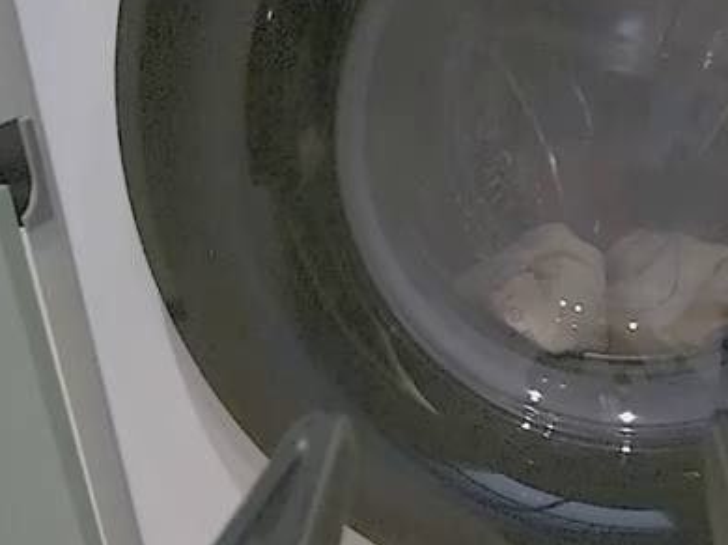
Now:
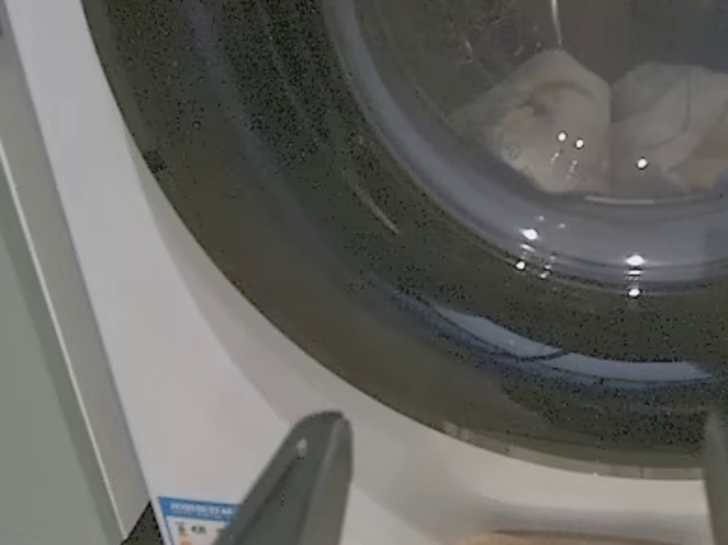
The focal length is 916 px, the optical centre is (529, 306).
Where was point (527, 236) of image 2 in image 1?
[530, 396]
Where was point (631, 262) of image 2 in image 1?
[625, 419]
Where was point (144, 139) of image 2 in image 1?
[179, 314]
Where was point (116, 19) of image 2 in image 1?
[159, 212]
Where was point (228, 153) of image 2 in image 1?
[255, 326]
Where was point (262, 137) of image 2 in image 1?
[286, 311]
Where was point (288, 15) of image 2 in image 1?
[312, 204]
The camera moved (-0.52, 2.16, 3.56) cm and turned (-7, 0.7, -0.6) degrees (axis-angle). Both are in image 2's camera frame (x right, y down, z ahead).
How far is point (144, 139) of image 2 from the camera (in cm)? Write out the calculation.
In image 1: (179, 314)
Lens distortion: small
With the camera's turn undone = (179, 314) rotated by (7, -0.7, 0.6) degrees = (164, 198)
Parallax in y = 198 - 139 = 59 px
Pixels from centre = 198 - 306 = -108 px
Depth = (focal length * move down - pixels from centre * move ahead) / parallax = (916 * 2.16 - (-108) * 3.56) / 59 = (1978.56 - (-384.48)) / 59 = 2363.04 / 59 = 40.1 cm
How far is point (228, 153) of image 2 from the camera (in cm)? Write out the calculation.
In image 1: (255, 326)
Lens distortion: small
With the camera's turn undone = (255, 326) rotated by (7, -0.7, 0.6) degrees = (242, 211)
Parallax in y = 211 - 153 = 58 px
Pixels from centre = 211 - 306 = -95 px
Depth = (focal length * move down - pixels from centre * move ahead) / parallax = (916 * 2.16 - (-95) * 3.56) / 58 = (1978.56 - (-338.2)) / 58 = 2316.76 / 58 = 39.9 cm
